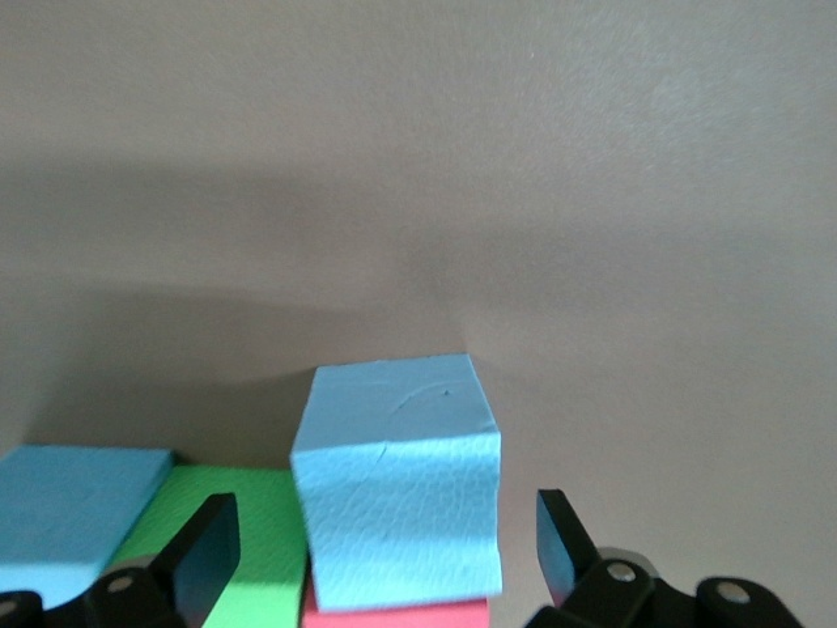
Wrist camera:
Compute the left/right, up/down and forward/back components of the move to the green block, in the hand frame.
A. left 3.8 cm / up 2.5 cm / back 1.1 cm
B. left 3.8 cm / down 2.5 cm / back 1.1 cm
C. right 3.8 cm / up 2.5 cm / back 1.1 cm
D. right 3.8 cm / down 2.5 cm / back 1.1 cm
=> B
